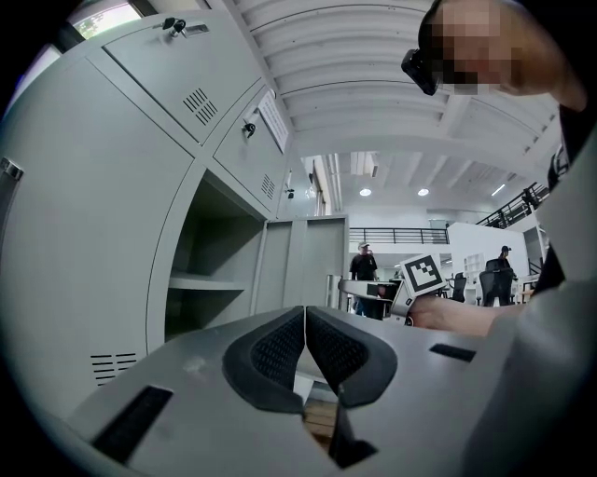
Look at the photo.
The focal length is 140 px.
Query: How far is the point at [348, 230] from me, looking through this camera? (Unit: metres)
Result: 0.340 m
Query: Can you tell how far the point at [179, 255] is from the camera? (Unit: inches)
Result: 19.0 in
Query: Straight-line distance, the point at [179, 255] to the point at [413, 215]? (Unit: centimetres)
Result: 786.5 cm
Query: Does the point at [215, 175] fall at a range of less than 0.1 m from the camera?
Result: no
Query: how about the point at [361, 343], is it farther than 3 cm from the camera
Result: yes
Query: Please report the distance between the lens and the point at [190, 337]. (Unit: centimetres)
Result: 5.1 cm
